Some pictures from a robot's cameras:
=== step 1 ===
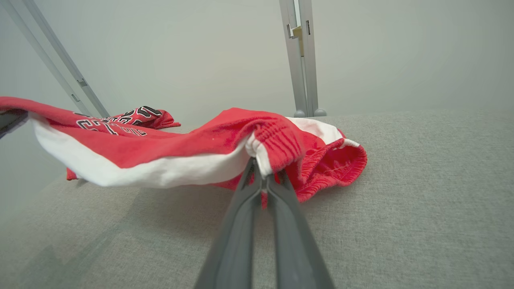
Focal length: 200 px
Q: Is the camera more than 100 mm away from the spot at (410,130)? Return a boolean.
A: True
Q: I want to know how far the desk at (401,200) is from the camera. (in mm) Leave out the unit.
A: 186
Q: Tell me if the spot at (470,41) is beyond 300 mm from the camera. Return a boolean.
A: True
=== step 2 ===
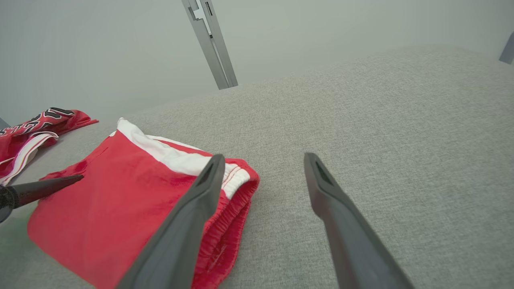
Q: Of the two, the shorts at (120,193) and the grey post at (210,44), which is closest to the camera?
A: shorts
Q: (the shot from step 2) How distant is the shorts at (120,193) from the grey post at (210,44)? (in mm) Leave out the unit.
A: 553
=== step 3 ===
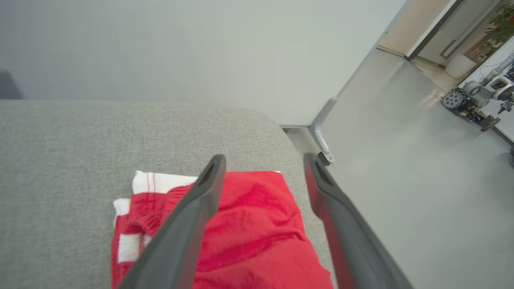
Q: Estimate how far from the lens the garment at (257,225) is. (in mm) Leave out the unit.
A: 163
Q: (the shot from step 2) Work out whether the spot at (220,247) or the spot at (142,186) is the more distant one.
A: spot at (142,186)
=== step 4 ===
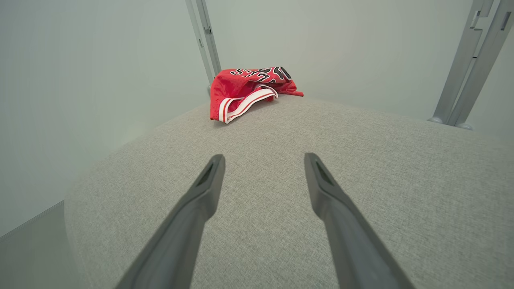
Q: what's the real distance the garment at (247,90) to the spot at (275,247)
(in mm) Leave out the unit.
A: 341
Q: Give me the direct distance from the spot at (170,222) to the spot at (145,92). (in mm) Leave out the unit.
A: 887
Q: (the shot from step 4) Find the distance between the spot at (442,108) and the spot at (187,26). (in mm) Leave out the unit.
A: 969
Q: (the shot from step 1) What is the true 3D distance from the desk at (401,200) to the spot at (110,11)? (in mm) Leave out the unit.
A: 968
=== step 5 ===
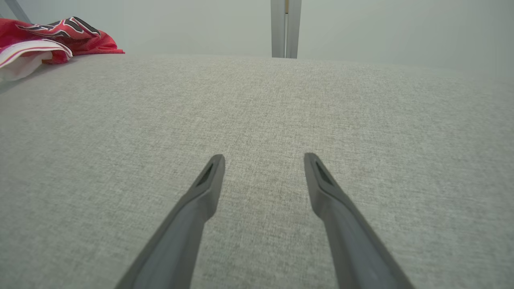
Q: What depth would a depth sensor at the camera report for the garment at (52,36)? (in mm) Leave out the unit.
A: 323
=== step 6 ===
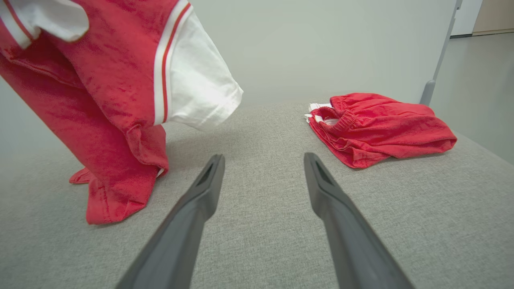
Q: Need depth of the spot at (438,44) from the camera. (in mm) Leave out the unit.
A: 719
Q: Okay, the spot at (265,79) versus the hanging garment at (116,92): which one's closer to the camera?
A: hanging garment at (116,92)
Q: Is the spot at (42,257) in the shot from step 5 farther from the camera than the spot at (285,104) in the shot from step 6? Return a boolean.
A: False
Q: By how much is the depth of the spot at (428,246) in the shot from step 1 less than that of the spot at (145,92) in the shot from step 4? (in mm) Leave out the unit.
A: 657
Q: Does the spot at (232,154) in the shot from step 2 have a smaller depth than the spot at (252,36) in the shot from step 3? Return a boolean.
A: True
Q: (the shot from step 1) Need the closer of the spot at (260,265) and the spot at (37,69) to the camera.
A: spot at (260,265)
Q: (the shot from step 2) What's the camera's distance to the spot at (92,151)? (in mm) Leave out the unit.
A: 333
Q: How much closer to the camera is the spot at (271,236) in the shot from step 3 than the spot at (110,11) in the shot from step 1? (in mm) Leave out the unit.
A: 514
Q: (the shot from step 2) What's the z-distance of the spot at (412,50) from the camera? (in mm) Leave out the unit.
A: 353
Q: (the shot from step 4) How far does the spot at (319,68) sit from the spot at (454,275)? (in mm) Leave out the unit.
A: 678
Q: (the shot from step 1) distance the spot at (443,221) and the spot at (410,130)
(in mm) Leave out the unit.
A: 147
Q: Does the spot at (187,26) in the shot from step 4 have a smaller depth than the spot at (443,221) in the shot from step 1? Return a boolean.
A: False
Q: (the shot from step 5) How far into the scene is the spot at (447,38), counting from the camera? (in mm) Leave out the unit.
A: 438
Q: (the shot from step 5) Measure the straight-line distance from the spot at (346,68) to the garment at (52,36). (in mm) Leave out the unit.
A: 481
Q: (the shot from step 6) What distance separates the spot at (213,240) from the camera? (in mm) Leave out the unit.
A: 193
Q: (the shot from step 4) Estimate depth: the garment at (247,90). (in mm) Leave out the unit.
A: 446
